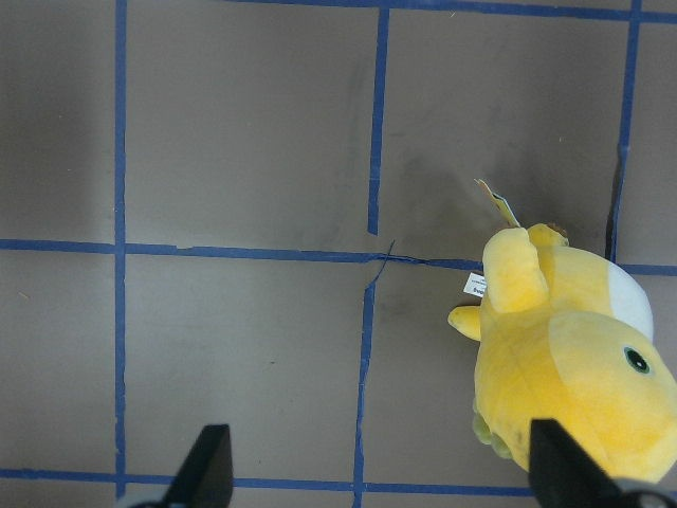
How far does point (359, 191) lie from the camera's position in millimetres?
465

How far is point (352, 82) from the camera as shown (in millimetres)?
455

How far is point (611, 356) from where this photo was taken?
0.274 meters

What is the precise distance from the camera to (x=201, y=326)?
0.477m

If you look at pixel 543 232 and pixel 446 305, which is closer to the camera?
pixel 543 232

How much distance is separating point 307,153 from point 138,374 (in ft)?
0.888

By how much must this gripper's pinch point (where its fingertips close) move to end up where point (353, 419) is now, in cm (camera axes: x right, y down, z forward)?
(0.2, 10.5, 32.6)

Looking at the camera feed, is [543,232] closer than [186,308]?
Yes

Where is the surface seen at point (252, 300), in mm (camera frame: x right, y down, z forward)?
(-85, 43, 475)

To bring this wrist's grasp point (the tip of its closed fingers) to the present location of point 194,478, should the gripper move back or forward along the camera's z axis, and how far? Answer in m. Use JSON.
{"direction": "back", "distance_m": 0.045}

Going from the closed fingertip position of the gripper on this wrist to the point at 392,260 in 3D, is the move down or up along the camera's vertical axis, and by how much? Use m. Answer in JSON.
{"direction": "up", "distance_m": 0.053}

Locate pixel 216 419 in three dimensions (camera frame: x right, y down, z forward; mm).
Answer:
(-122, 162, 486)

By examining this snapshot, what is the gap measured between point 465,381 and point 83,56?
0.476 m

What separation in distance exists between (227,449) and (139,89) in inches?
15.98

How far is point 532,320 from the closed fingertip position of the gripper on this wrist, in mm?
195

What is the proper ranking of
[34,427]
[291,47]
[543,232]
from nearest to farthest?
[543,232], [291,47], [34,427]

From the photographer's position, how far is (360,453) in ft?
1.609

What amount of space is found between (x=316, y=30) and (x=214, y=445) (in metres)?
0.410

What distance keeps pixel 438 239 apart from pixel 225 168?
0.697ft

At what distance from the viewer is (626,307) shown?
338mm

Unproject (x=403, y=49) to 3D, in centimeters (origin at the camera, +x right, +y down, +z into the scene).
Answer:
(5.9, -19.0, 45.3)

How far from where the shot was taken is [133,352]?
1.572ft

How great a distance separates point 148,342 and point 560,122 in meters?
0.446

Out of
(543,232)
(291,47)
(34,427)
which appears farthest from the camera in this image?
(34,427)

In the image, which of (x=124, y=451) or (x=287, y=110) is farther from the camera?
(x=124, y=451)

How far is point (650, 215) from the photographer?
0.469 m

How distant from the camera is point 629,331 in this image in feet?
0.960
